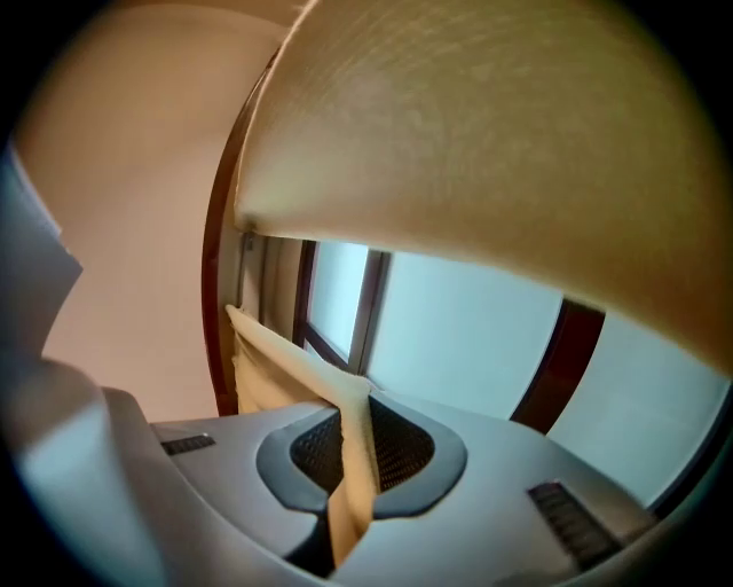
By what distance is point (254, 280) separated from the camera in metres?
0.760

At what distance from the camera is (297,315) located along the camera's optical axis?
0.521m

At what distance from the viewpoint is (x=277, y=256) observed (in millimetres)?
767

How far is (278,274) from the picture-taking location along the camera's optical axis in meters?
0.720

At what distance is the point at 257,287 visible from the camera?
0.778m

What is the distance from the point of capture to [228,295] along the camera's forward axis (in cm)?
68.1

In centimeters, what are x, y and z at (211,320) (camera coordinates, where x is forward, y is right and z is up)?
(59.5, -68.3, -9.6)

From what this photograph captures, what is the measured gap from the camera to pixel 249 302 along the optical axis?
77.0cm

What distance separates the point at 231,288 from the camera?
698 mm

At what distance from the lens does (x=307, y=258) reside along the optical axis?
481 mm
